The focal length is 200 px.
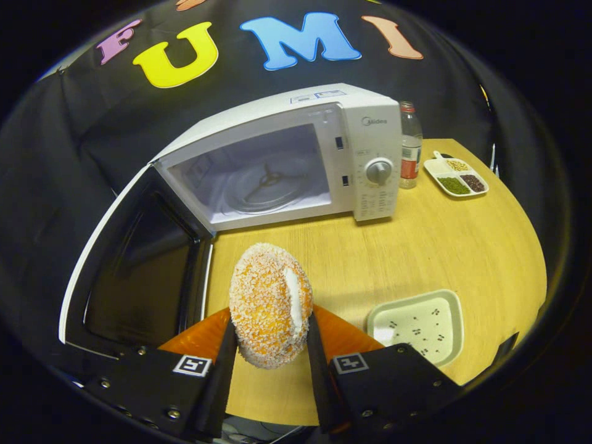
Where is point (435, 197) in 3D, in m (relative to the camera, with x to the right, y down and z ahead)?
(0.322, -0.064, 0.363)

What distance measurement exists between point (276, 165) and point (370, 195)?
0.284 metres

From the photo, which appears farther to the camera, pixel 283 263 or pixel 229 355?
pixel 283 263

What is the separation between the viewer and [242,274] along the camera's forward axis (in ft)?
0.391

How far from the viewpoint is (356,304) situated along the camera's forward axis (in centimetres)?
26.6

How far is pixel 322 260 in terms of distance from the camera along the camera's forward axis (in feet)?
1.106

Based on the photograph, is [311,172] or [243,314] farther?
[311,172]

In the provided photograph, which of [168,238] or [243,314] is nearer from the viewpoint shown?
[243,314]

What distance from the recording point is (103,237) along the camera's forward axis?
0.148 m

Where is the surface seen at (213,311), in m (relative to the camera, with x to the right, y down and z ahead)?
(-0.147, 0.188, 0.300)

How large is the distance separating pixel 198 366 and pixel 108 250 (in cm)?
21.7

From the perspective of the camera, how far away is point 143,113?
0.465 metres

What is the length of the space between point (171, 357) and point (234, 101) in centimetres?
73.4

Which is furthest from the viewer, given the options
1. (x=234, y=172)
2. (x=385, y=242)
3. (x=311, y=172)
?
(x=234, y=172)

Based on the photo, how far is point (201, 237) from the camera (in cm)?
38.1

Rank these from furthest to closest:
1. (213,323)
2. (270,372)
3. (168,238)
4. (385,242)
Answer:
(385,242) > (168,238) > (270,372) > (213,323)

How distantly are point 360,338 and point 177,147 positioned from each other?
1.169 feet

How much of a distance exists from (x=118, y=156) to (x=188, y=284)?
76.1 cm

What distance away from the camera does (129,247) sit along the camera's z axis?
0.192 meters

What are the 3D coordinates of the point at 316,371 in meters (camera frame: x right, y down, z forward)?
(0.013, 0.080, 0.067)

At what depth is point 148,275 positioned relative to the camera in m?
0.216

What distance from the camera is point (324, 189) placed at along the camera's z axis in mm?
400

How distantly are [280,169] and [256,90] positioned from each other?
1.158ft
